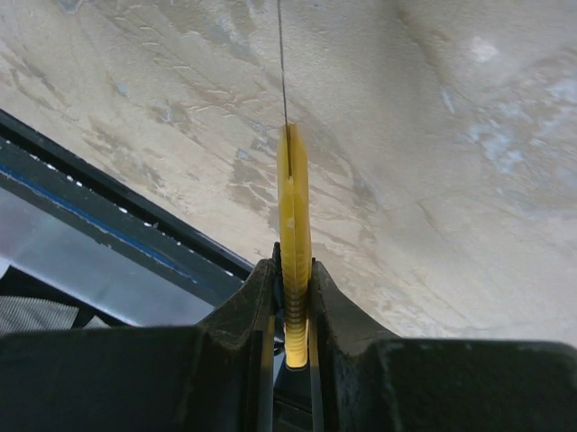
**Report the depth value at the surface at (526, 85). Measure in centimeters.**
12.1 centimeters

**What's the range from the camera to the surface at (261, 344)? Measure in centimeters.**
7.4 centimeters

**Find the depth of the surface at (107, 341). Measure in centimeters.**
3.3 centimeters

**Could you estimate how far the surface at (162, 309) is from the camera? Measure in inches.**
22.0 inches

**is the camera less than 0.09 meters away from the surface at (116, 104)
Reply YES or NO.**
NO

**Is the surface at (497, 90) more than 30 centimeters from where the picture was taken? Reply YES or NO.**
NO

